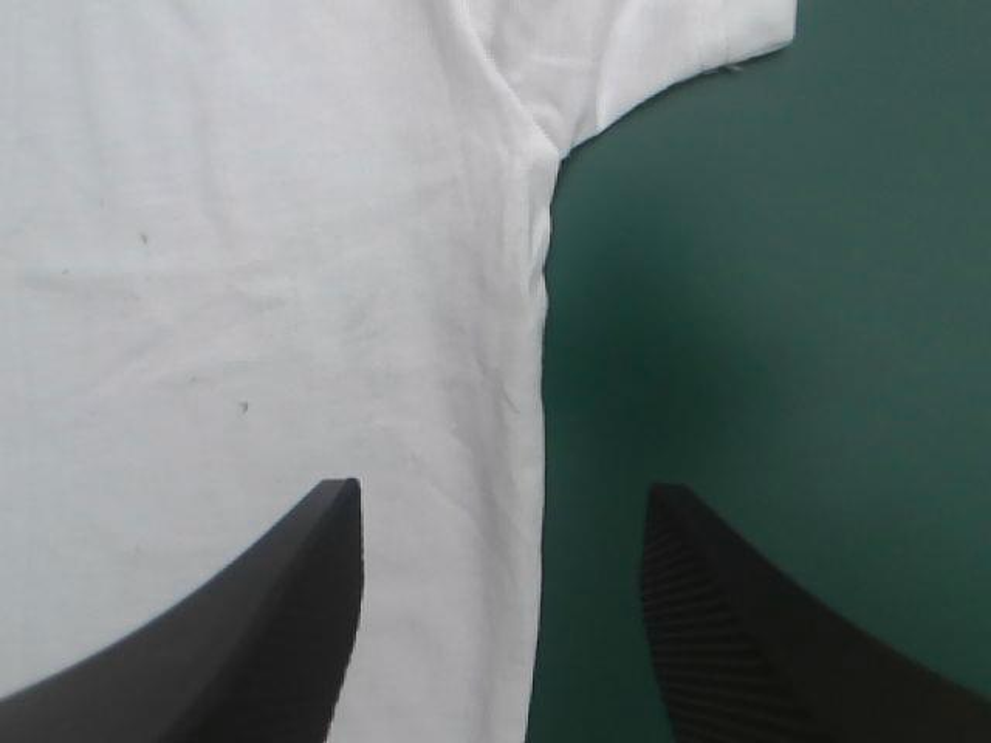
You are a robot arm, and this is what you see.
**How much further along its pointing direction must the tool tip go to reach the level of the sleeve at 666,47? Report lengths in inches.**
3.7 in

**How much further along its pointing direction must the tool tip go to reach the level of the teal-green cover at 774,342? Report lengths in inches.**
3.0 in

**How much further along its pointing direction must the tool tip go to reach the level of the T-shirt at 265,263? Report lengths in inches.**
3.8 in

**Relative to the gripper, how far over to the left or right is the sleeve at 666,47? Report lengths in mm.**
Right by 39 mm

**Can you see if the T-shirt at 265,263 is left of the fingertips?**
Yes

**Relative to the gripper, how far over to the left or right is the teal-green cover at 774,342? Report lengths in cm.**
Right by 6.8 cm

